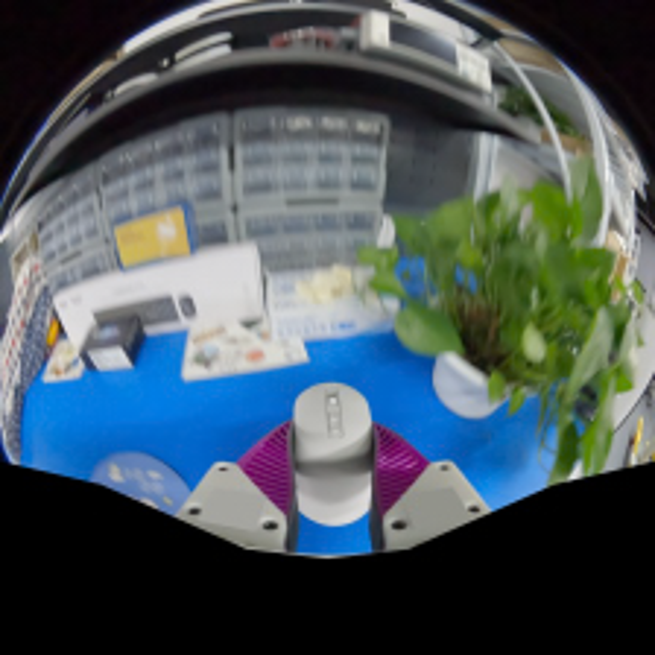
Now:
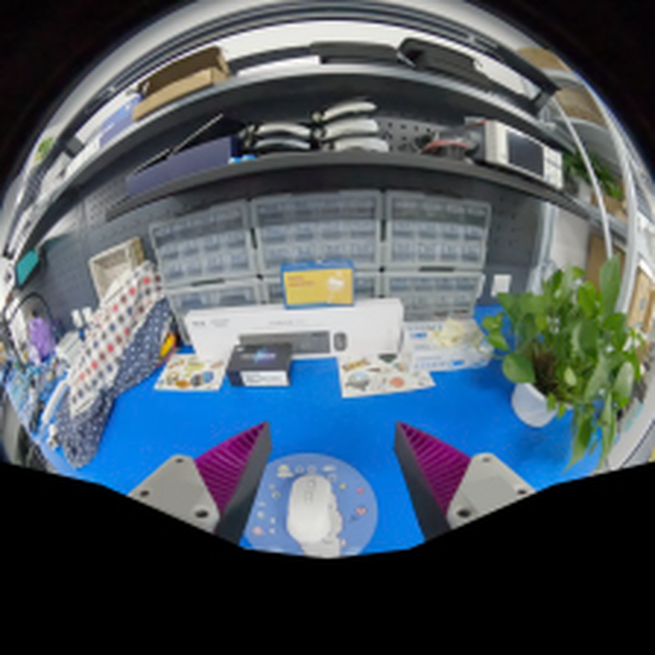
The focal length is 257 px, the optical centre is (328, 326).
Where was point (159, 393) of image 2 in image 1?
[43, 385]
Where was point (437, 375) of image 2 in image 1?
[313, 345]
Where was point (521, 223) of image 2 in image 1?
[447, 158]
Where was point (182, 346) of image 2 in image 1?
[63, 332]
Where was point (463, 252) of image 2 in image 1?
[350, 179]
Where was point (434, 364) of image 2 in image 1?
[306, 328]
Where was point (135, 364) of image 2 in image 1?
[30, 356]
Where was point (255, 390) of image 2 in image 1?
[105, 374]
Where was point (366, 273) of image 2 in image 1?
[215, 216]
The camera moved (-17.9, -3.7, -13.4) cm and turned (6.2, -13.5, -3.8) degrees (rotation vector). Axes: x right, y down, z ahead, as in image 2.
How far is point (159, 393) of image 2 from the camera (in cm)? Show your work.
Match in image 1: (43, 385)
Lens distortion: too large to triangulate
Depth ≈ 53.1 cm
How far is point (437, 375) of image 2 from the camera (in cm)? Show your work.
Match in image 1: (313, 345)
Lens distortion: too large to triangulate
Depth ≈ 55.0 cm
